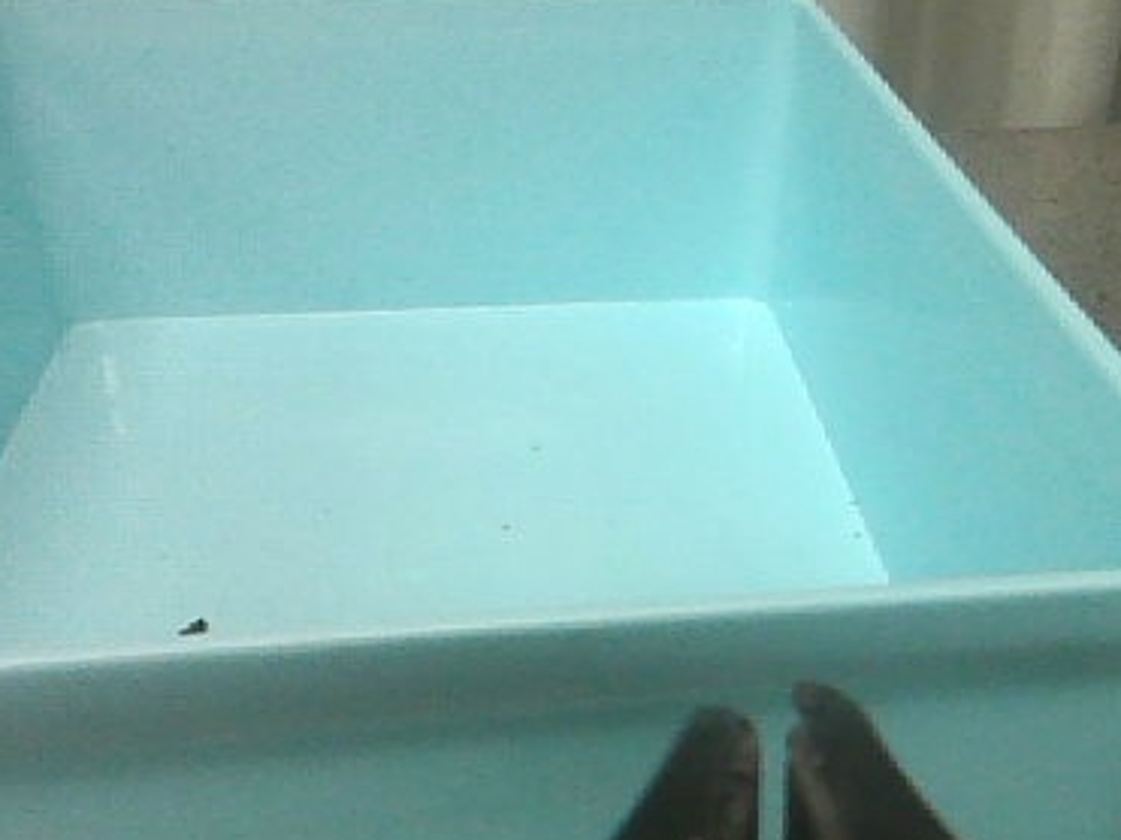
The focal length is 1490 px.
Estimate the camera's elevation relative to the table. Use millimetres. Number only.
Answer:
210
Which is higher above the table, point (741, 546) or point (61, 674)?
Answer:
point (61, 674)
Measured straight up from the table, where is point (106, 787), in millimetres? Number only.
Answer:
82
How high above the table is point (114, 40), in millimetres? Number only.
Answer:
90
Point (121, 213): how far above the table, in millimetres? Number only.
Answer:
39
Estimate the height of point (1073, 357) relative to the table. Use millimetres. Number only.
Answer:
100
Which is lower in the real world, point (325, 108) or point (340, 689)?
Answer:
point (325, 108)
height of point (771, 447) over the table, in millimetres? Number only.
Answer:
0
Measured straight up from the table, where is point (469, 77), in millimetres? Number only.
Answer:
81
